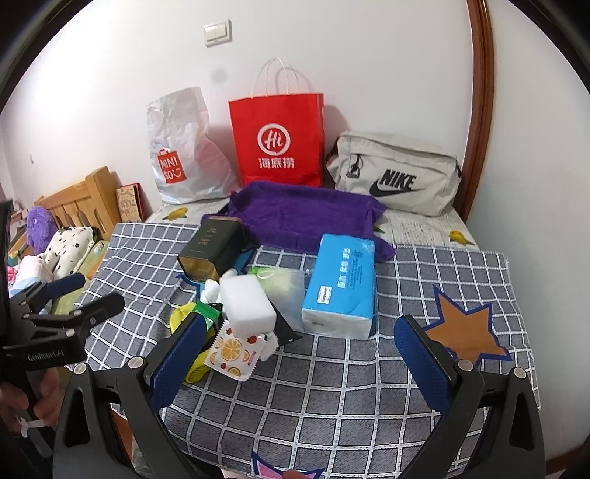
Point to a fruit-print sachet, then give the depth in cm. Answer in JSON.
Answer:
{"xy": [233, 352], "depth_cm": 23.9}

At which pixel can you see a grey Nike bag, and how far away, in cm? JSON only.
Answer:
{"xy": [395, 177], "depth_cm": 50.1}

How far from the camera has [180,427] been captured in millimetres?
185

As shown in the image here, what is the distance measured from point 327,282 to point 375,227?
0.823 ft

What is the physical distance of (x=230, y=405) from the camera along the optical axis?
0.22 m

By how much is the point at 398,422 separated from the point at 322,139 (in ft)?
2.02

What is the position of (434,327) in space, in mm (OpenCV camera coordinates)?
(202, 116, 282)

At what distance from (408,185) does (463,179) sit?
31.3 cm

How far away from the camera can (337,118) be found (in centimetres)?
58.2

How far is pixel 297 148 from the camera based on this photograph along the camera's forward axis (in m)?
0.53

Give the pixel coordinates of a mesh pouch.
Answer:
(287, 291)

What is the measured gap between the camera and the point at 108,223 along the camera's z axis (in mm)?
802

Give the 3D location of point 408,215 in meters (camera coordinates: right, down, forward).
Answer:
(0.277, -0.088, 0.528)

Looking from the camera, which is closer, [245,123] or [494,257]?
[494,257]

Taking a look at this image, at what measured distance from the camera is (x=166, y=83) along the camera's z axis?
20.46 inches

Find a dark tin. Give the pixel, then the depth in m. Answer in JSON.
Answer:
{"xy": [211, 247], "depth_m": 0.356}

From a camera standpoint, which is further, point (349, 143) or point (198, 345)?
point (349, 143)

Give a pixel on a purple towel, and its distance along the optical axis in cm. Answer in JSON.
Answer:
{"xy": [302, 217], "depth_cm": 51.8}

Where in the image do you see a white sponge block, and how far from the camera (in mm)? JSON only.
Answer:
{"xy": [248, 306], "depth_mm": 257}

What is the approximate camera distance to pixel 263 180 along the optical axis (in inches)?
23.98

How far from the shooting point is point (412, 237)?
46.1 centimetres

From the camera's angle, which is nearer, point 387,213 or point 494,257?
point 494,257

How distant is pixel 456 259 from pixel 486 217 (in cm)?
34.0
